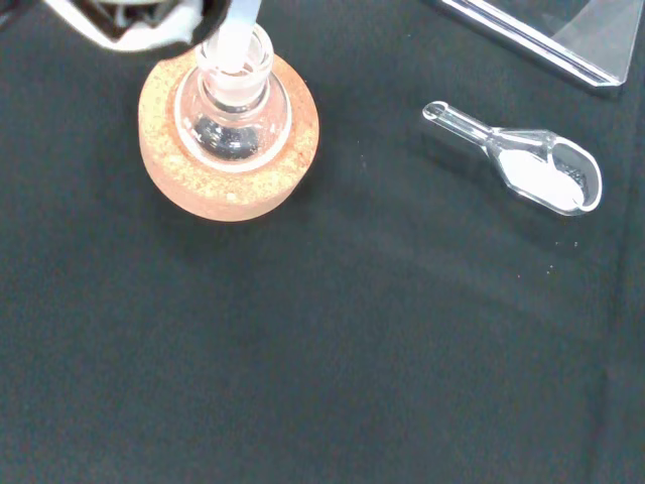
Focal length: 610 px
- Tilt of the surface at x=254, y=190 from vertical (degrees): 83
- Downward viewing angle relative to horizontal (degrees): 68
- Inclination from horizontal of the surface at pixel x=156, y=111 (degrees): 20
